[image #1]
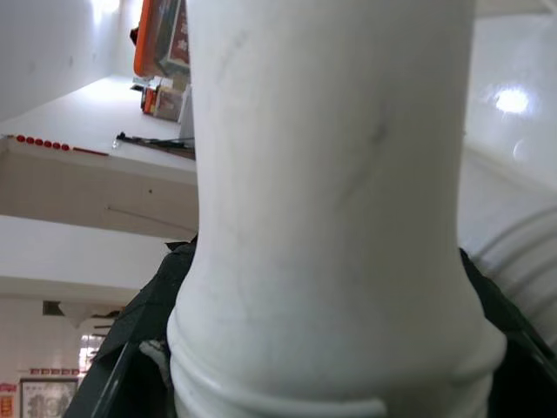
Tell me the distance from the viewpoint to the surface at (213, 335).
approximately 2.2 inches
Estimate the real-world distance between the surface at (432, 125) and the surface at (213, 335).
approximately 1.9 inches
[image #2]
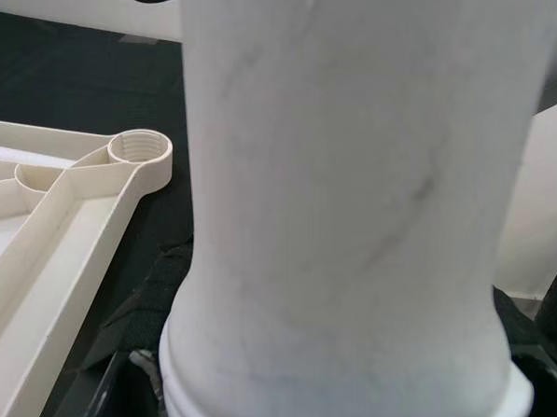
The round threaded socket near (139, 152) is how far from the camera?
approximately 13.8 inches
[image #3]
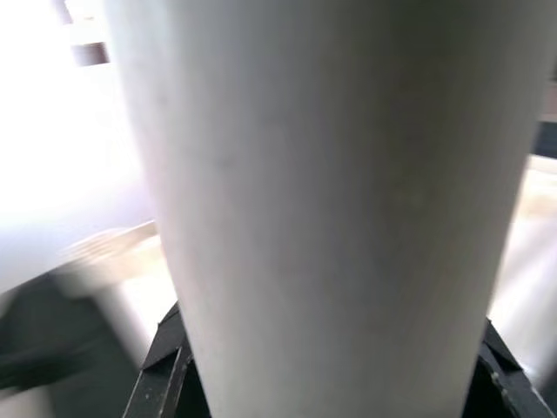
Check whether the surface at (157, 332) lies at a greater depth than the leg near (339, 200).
yes
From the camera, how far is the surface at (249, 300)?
approximately 2.3 inches
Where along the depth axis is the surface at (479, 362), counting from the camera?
approximately 2.5 inches
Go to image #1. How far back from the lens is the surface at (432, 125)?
approximately 2.3 inches
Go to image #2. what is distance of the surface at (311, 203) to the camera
approximately 2.4 inches
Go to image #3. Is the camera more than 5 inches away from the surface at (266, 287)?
no
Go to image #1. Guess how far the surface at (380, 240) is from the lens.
approximately 2.4 inches
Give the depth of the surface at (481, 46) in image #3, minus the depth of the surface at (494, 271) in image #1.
-1.1 inches
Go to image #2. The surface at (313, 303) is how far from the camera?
approximately 2.5 inches
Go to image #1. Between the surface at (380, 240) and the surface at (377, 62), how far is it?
approximately 1.1 inches
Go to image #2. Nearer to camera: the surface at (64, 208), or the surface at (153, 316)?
the surface at (153, 316)
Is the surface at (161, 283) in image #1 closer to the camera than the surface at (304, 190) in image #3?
no
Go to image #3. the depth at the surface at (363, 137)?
approximately 1.9 inches
